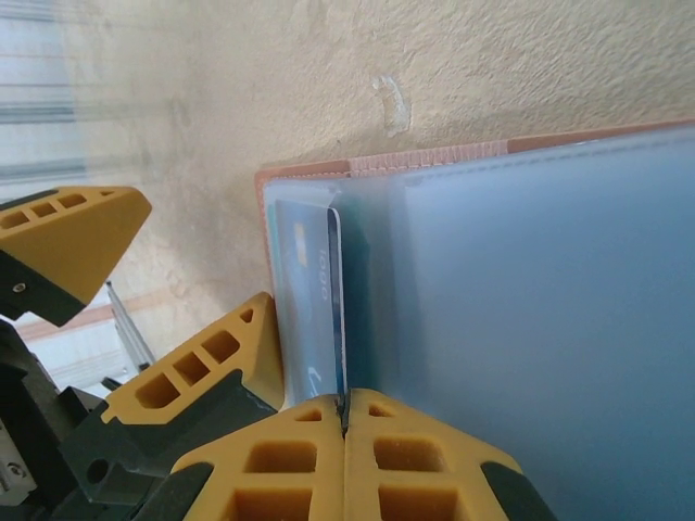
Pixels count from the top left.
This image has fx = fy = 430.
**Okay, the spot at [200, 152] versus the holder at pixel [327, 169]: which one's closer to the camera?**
the holder at pixel [327, 169]

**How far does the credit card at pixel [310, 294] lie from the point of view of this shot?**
12.8 cm

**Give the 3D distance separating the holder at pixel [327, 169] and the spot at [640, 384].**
8.7 cm

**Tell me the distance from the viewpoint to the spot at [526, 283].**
7.4 cm

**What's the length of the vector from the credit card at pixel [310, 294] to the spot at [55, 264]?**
13.8 cm

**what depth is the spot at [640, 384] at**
6.4 cm

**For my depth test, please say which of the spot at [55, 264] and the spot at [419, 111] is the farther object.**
the spot at [55, 264]

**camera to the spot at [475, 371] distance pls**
8.9 cm

